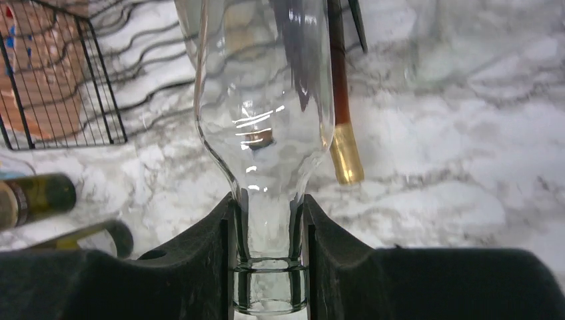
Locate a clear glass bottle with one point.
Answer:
(263, 100)

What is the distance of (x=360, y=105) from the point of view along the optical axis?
1.100ft

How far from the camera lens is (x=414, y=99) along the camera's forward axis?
1.045 feet

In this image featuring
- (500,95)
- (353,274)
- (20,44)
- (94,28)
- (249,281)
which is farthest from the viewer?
(94,28)

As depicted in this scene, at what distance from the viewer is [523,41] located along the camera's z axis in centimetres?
28.4

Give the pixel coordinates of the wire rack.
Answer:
(60,100)

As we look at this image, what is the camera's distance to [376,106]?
330 millimetres

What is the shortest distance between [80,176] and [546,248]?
63.8cm

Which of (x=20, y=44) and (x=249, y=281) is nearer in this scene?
(x=249, y=281)

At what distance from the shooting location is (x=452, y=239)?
1.058 feet

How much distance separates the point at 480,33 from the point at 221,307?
349mm

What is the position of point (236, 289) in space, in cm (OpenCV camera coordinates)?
(-1.8, 5.0, 11.3)

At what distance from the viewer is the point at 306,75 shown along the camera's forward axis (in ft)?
0.393

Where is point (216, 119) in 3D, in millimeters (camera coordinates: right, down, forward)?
(-28, -17, 120)

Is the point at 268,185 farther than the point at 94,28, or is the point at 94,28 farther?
the point at 94,28

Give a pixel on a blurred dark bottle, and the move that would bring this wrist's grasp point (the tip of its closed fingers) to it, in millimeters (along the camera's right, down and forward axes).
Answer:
(36,198), offset (-360, 35, 273)

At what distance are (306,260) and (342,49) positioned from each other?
23.2cm

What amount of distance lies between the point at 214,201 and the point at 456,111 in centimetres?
31.8

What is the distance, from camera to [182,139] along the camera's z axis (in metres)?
0.409

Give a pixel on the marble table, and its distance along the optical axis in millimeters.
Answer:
(460, 173), 313 millimeters

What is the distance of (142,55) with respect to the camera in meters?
0.412
